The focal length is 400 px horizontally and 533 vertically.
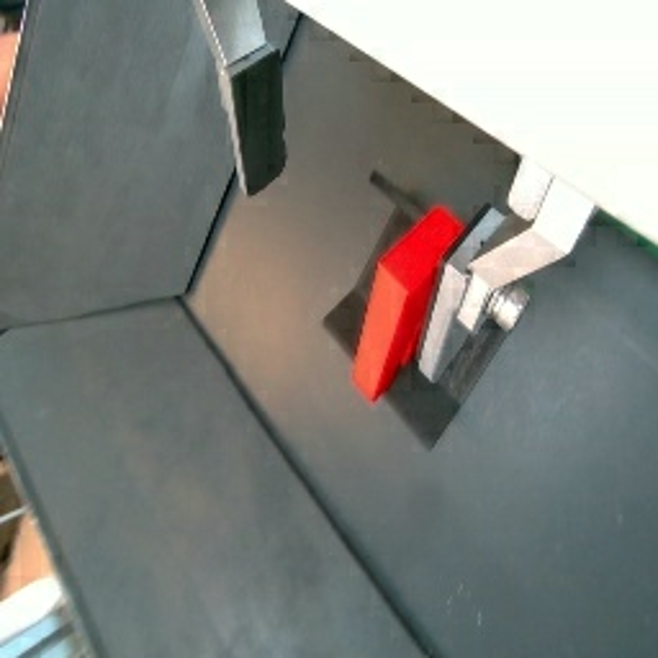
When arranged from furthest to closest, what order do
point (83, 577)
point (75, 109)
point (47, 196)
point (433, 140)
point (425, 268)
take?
point (47, 196) → point (75, 109) → point (83, 577) → point (433, 140) → point (425, 268)

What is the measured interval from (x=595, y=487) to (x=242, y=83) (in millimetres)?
308

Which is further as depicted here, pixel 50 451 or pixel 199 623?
pixel 50 451

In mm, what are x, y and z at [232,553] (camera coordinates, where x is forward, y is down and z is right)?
(370, 157, -82)

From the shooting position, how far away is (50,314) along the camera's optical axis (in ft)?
1.53

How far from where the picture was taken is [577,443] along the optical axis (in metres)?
0.29

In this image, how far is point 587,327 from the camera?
0.28 meters

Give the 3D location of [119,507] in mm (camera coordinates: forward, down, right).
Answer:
(385, 130, -195)

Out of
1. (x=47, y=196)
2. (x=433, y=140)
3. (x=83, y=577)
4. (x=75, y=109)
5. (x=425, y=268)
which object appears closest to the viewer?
(x=425, y=268)

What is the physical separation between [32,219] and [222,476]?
289 millimetres

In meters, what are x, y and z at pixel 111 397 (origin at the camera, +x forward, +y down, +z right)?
(0.430, 0.055, -0.226)

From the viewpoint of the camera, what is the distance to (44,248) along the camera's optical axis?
0.43 m

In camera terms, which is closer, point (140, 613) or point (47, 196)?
point (140, 613)

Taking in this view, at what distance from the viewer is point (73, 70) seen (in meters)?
0.38

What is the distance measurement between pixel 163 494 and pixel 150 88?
0.30m

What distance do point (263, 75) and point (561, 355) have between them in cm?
26.2

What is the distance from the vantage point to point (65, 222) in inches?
16.83

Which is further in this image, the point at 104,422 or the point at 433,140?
the point at 104,422

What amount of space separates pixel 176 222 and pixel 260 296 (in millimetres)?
115

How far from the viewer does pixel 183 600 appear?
0.35 metres

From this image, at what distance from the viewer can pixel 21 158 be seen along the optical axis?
1.306ft

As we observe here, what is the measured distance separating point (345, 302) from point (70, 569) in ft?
1.02

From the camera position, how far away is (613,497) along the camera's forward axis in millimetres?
281
